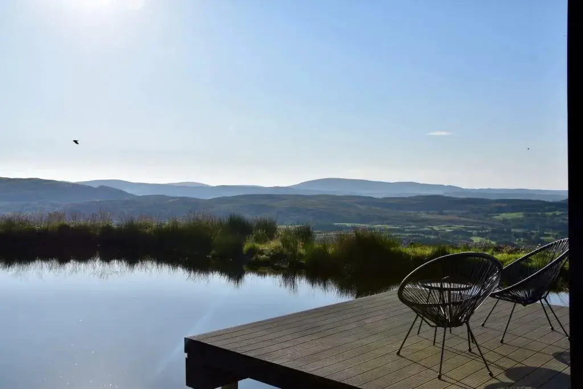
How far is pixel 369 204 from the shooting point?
2686cm

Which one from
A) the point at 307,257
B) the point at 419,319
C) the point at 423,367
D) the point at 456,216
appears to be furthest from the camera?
the point at 456,216

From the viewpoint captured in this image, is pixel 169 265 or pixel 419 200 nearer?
pixel 169 265

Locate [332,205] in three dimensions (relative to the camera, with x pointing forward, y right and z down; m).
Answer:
(27.12, 1.96, 0.52)

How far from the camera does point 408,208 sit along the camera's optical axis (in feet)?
77.9

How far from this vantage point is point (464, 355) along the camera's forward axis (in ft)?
11.0

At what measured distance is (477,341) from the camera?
3.69 metres

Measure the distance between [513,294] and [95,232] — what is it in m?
10.3

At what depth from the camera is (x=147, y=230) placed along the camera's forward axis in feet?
39.3

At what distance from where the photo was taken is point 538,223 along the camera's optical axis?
42.0ft

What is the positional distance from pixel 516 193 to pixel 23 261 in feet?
101

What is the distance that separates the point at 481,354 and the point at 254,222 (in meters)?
9.33

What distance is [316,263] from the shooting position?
9.23 m

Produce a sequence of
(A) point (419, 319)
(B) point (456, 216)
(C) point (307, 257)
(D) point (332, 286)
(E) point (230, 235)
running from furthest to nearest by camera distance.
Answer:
1. (B) point (456, 216)
2. (E) point (230, 235)
3. (C) point (307, 257)
4. (D) point (332, 286)
5. (A) point (419, 319)

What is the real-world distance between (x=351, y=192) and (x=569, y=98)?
165ft

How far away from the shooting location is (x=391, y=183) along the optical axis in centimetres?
5212

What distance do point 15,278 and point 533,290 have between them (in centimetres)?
800

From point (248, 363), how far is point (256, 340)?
0.32m

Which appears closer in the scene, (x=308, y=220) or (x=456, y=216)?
(x=308, y=220)

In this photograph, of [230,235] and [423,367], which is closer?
[423,367]

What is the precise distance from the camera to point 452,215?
19.2 metres

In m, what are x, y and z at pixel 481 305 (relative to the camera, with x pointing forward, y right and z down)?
(4.79, 1.62, 0.95)

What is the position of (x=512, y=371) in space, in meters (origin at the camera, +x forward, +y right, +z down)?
(3.06, 1.20, 0.96)
